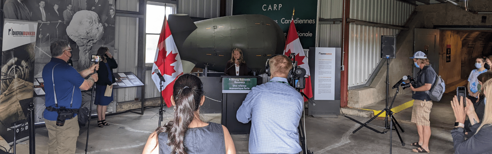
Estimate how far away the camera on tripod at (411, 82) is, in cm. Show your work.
Opposite edges: (400, 84), (416, 84)
Physical size ~ 26.1 cm
Apparent size = 416 - 400 = 16 px
Focal length ~ 350 px
Distance from the camera = focal length * physical size / apparent size = 350 * 26.1 / 16 = 570.9 cm
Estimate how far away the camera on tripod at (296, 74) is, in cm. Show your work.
Opposite edges: (295, 53), (295, 89)
Physical size ~ 38.8 cm
Apparent size = 89 - 53 = 36 px
Distance from the camera = focal length * physical size / apparent size = 350 * 38.8 / 36 = 377.2 cm
